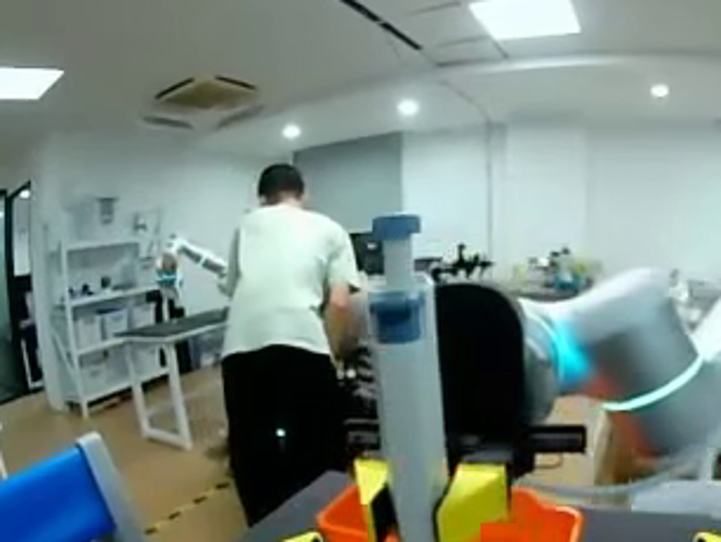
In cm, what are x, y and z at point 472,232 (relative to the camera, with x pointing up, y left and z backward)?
(44.0, -122.3, -545.3)

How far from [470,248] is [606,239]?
1.504 metres

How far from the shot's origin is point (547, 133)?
15.948 ft

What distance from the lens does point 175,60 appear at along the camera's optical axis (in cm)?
323.1

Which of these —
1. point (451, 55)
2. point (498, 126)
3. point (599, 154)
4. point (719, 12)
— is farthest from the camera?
point (498, 126)

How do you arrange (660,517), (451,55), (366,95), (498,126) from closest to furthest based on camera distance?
(660,517)
(451,55)
(366,95)
(498,126)

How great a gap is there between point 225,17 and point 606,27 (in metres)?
2.410

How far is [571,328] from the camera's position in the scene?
391 mm

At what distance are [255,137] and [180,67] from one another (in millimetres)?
2129

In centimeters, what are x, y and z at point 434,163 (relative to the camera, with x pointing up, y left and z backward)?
(124.4, -80.5, -565.8)

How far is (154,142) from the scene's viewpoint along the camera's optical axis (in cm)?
497.6

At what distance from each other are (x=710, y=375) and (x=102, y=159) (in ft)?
17.071

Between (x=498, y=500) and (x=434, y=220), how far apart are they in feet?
18.343

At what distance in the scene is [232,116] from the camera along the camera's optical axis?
190.69 inches

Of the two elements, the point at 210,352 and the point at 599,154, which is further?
the point at 210,352

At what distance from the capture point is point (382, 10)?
2.842 metres

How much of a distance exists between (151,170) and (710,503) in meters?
5.402

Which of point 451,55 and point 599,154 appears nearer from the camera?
point 451,55

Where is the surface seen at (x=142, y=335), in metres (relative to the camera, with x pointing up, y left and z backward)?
(-0.350, 1.446, -3.039)

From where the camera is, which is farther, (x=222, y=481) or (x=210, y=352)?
(x=210, y=352)

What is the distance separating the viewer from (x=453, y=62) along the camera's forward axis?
376.9 centimetres

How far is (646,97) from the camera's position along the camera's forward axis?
380.8cm

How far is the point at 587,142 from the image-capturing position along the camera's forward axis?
15.443ft
